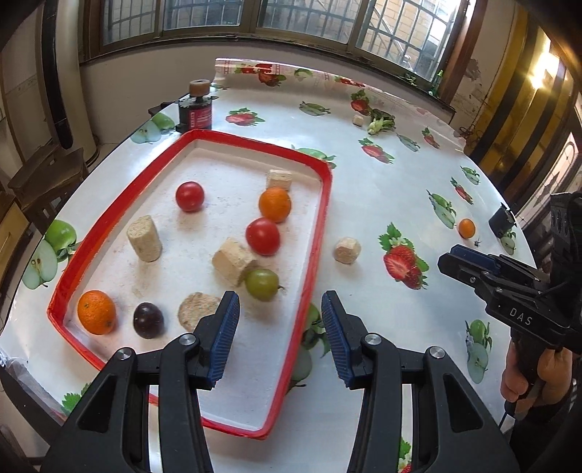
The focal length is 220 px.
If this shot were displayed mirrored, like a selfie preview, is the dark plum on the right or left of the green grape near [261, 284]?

Right.

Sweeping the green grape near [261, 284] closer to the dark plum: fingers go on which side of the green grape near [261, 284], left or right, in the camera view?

Right.

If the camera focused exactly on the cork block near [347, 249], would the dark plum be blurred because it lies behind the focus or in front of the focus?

In front of the focus.

